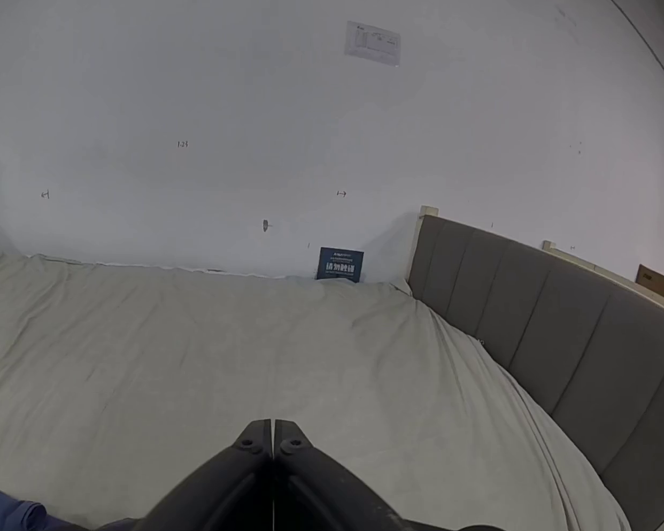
### distance from camera to pixel column 208, row 274?
1: 1001 mm 2: 457 mm
1: 1001 mm

### How much distance separates the camera from pixel column 298, row 217?
1: 1132 mm 2: 1770 mm
1: 1132 mm

### Depth of pixel column 314, row 138 from the viewer?
1: 598 mm 2: 1066 mm 3: 335 mm
2: 1066 mm

### Which is at a greater distance from the camera, pixel column 189, row 372 or pixel column 319, row 175?
1: pixel column 319, row 175 2: pixel column 189, row 372
1: pixel column 319, row 175

### Let me check the distance from pixel column 440, row 99 to pixel column 176, row 154.
1: 2060 mm 2: 1068 mm 3: 7659 mm 4: 3972 mm
2: 1068 mm

